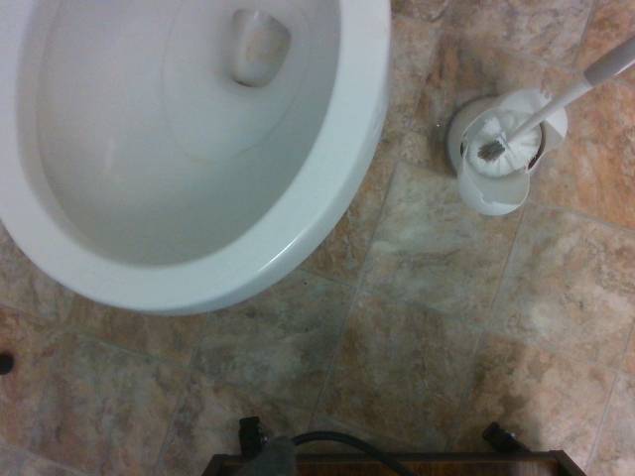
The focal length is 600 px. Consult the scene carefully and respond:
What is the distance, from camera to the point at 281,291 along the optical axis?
898 mm

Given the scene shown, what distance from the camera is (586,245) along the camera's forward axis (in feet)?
2.879

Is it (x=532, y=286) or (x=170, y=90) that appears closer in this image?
(x=170, y=90)

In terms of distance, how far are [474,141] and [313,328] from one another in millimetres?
354

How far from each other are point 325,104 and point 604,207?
0.537 m

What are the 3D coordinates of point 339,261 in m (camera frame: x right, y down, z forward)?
(0.032, 0.044, 0.895)

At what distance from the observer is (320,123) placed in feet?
1.734

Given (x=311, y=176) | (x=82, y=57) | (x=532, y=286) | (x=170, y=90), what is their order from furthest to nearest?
(x=532, y=286), (x=170, y=90), (x=82, y=57), (x=311, y=176)

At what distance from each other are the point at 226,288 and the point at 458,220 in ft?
1.560

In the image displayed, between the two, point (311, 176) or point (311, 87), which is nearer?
point (311, 176)

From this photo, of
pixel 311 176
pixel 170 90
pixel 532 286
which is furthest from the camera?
pixel 532 286

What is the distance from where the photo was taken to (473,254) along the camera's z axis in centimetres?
88.7

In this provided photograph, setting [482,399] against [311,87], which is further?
[482,399]

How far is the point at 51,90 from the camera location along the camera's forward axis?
1.926 feet

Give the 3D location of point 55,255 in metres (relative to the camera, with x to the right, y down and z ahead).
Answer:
(-0.233, 0.021, 0.537)

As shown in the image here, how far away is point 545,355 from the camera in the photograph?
2.881 ft

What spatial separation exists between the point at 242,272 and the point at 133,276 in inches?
3.92

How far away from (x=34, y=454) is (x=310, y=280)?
491 millimetres

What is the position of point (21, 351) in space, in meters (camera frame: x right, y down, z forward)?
(-0.447, 0.180, 0.914)

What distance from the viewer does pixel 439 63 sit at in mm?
891

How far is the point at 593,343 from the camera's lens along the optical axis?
0.875 meters

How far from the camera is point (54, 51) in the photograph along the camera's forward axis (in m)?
0.584

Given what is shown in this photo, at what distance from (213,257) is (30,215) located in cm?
17.0
